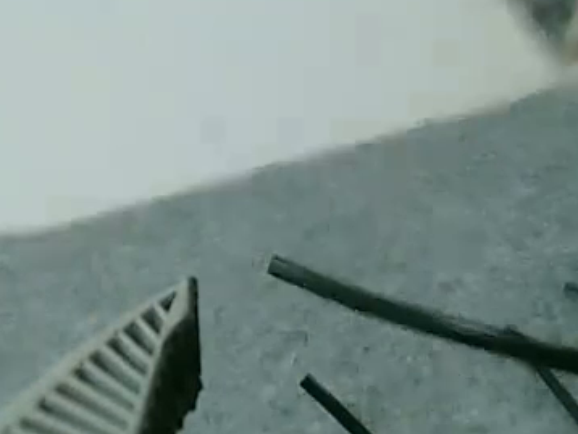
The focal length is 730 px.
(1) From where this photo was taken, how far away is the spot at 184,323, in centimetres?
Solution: 11.3 centimetres
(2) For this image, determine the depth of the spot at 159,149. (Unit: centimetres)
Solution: 47.1 centimetres
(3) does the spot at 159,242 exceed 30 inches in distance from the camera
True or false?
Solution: false
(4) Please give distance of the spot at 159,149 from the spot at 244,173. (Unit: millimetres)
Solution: 61 millimetres
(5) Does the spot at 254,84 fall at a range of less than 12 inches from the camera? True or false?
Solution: false
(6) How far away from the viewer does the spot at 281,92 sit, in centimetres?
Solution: 47.2 centimetres
